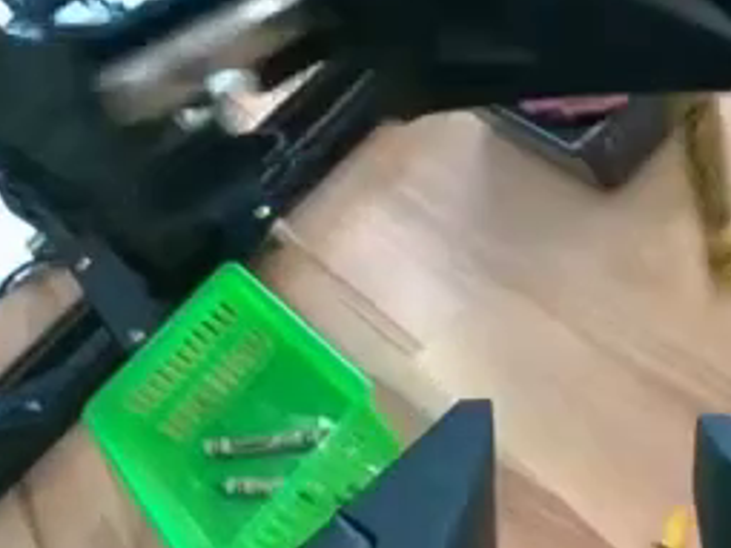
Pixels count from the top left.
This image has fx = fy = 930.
Prompt: depth of the spot at 431,517
Measure in millimeters. Digits only.
Response: 75

Prompt: closer to camera: the spot at 554,182 or the spot at 53,434?
Response: spot at 554,182

Prompt: What's the depth to the spot at 520,471, in millimeters? Digits only.
Response: 420

Prompt: Looking at this photo, what's the depth of the spot at 379,322, in millimeters? Digits only.
Response: 525

Prompt: The spot at 534,500 — depth, in millimeters? Digits only.
Response: 406

Prompt: does the spot at 434,523 exceed 30 millimetres in distance from the camera
Response: Yes.

